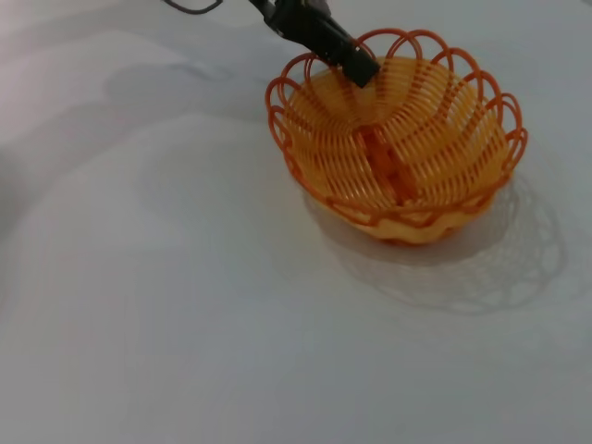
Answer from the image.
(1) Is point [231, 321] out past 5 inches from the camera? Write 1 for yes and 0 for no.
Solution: 1
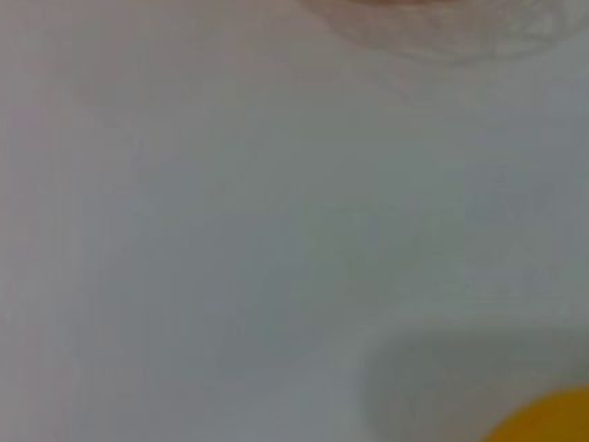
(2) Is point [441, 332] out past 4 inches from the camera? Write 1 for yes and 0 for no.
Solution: 1
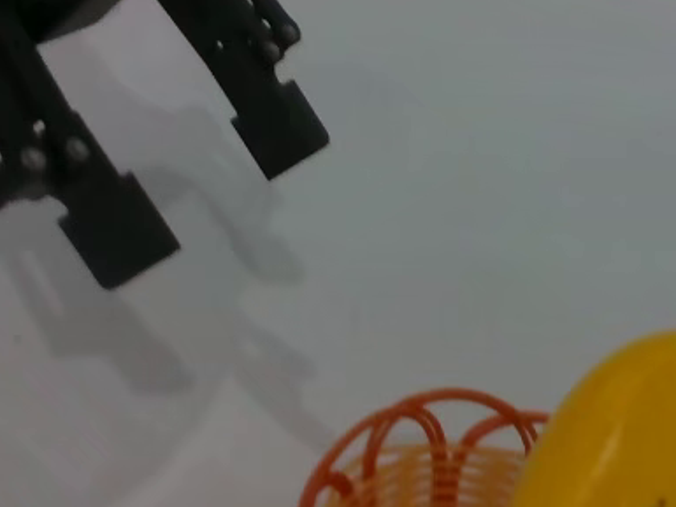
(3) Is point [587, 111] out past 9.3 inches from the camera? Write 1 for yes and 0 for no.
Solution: 1
